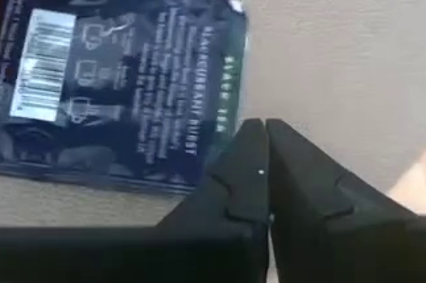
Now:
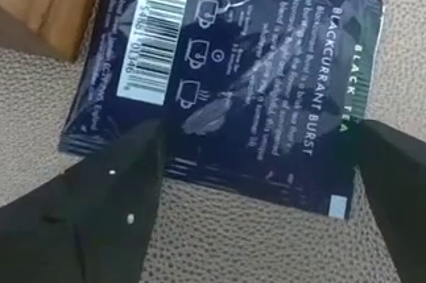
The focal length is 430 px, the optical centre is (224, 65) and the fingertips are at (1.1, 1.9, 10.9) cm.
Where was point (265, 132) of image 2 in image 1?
[152, 138]
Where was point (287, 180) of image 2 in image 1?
[174, 178]
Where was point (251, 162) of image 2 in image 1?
[141, 166]
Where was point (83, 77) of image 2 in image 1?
out of view
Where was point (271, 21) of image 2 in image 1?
[150, 41]
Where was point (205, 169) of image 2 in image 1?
[99, 175]
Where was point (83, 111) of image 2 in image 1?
out of view
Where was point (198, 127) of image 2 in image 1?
[90, 138]
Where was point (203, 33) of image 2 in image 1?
[90, 54]
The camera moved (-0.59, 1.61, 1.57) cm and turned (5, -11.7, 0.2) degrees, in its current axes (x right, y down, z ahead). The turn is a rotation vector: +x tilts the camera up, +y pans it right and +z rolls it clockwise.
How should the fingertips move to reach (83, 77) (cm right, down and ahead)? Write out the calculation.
In image 1: out of view, so can't triangulate
Depth by eye ≈ 9.9 cm
Right of the camera = (x − centre x) × depth ÷ focal length = (83 − 224) × 9.9 ÷ 430 = -3.2 cm
Down from the camera = (y − centre y) × depth ÷ focal length = (77 − 65) × 9.9 ÷ 430 = 0.3 cm
From the fingertips = (right, down, depth) − fingertips = (-3.2, 0.3, 9.9) − (1.1, 1.9, 10.9) = (-4.3, -1.6, -1.0) cm
Is that point where the fingertips would close? no
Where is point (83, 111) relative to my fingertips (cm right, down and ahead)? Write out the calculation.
In image 1: out of view, so can't triangulate
Depth by eye ≈ 9.7 cm
Right of the camera = (x − centre x) × depth ÷ focal length = (83 − 224) × 9.7 ÷ 430 = -3.2 cm
Down from the camera = (y − centre y) × depth ÷ focal length = (111 − 65) × 9.7 ÷ 430 = 1.0 cm
From the fingertips = (right, down, depth) − fingertips = (-3.2, 1.0, 9.7) − (1.1, 1.9, 10.9) = (-4.3, -0.9, -1.2) cm
Is that point where the fingertips would close? maybe
